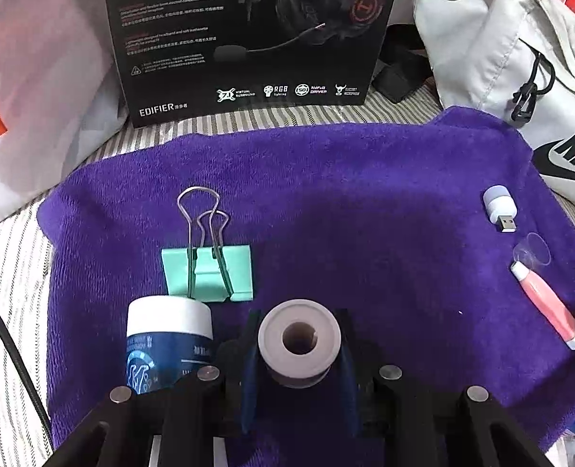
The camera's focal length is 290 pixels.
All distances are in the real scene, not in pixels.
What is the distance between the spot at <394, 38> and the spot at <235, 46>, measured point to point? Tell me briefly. ~203 mm
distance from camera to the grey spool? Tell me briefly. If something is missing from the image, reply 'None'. 108 mm or so.
